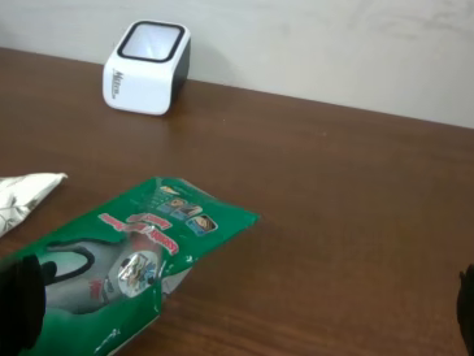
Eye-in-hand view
Relative to the jaws, the side-to-side position of the green packet @ 118,257 is 0.085 metres to the left.
The approach-axis offset between the TCP and the green packet @ 118,257 is 0.155 metres.
